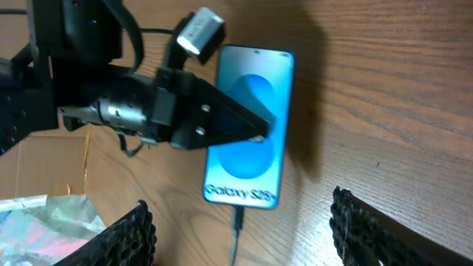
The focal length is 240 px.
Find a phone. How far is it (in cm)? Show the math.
Location: (255, 69)
Edge pixels: (239, 204), (258, 48)
Size in pixels = √((258 - 239)² + (204 - 48)²) = 157 px
Actual size ≈ 15.1 cm
Distance = focal length × actual size / size in pixels = 240 × 15.1 / 157 = 23.1 cm
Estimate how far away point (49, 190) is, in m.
0.786
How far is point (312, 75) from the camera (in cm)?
27.2
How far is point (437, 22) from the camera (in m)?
0.198
